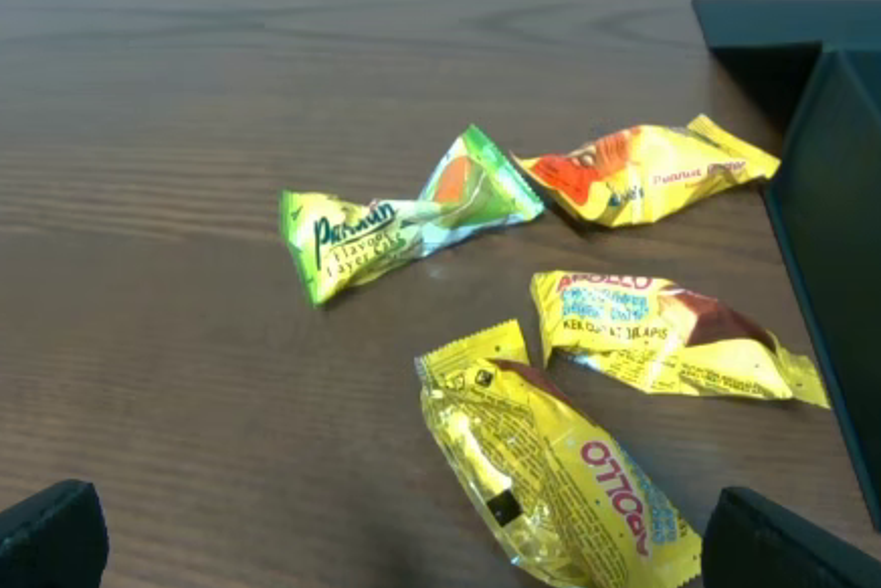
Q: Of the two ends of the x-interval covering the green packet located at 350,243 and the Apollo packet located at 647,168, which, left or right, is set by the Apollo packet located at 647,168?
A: right
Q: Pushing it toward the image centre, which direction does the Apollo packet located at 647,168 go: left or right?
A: left
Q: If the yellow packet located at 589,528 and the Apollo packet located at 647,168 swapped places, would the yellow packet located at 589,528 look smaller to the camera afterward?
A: yes
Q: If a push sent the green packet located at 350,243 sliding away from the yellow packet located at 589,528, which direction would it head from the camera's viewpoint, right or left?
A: left
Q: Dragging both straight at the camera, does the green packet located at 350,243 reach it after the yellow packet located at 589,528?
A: yes
